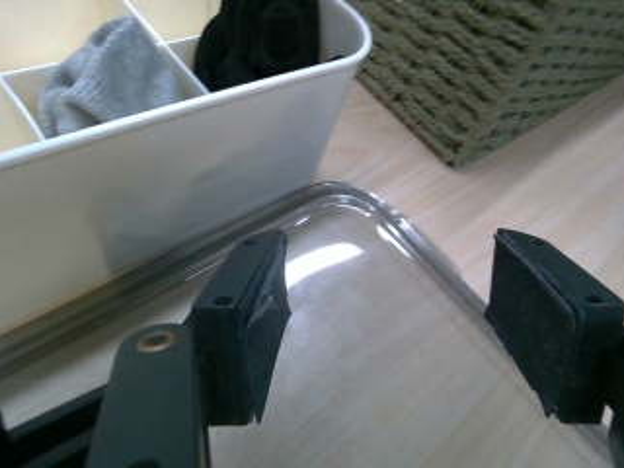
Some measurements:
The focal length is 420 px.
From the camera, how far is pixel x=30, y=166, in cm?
10.4 cm
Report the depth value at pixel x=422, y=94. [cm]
23.4 cm
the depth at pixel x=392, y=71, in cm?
24.5 cm
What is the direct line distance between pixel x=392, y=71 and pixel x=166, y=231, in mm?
161 mm
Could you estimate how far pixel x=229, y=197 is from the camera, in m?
0.172 m
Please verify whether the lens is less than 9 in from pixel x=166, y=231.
yes
